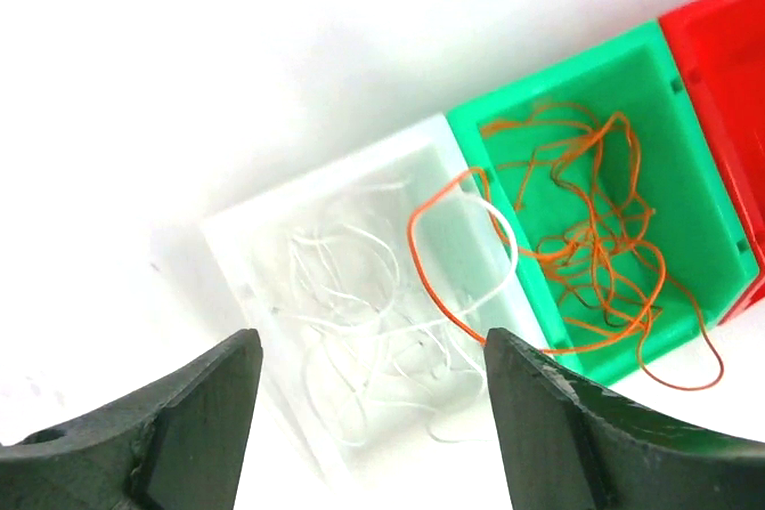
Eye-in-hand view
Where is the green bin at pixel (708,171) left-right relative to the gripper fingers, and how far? Right 16.9 cm.
